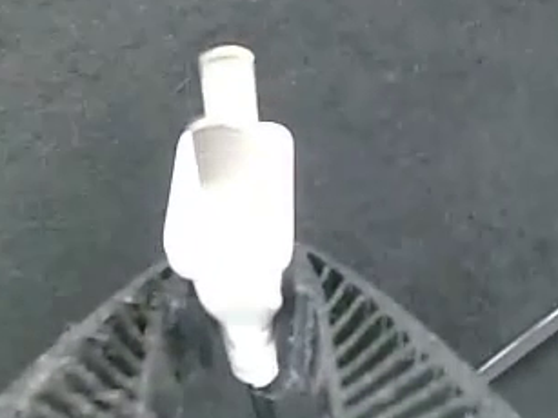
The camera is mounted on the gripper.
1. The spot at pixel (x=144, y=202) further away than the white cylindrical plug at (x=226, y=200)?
yep
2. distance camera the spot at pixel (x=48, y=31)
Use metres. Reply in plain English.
The spot at pixel (x=48, y=31) lies at roughly 0.222 m from the camera.
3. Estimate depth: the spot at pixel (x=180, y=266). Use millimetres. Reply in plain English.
From the lens, the spot at pixel (x=180, y=266) is about 122 mm away.
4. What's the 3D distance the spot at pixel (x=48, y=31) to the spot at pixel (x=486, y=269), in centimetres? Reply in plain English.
The straight-line distance between the spot at pixel (x=48, y=31) and the spot at pixel (x=486, y=269) is 13.6 cm.
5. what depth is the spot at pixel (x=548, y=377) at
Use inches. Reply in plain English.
From the viewpoint of this photo, the spot at pixel (x=548, y=377) is 9.0 in away.
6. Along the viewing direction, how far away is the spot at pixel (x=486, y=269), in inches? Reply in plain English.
The z-distance from the camera to the spot at pixel (x=486, y=269) is 9.0 in.
